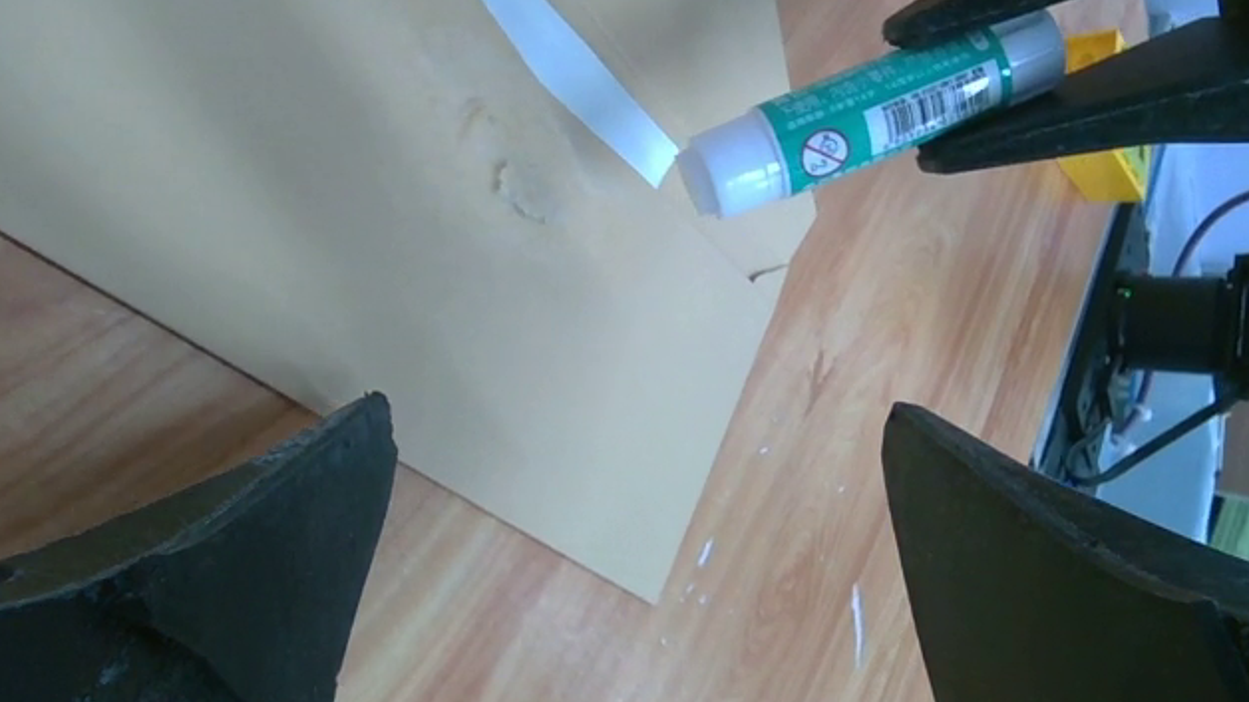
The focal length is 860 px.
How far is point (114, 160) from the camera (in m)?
0.126
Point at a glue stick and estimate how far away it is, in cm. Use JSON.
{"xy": [838, 124], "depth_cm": 16.1}
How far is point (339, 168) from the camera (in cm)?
15.2
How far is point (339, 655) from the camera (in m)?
0.123
